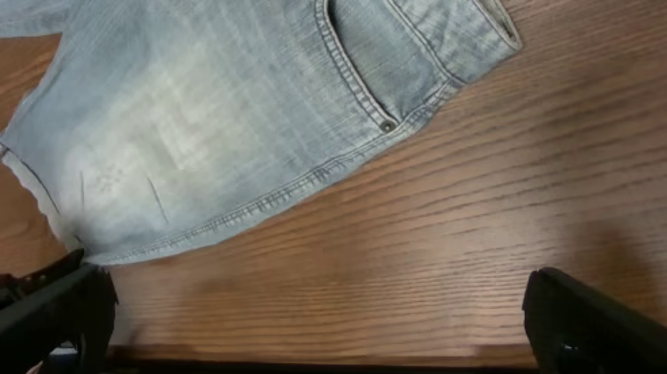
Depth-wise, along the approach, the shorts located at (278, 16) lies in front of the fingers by 9.9 inches.
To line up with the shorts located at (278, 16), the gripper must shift left.
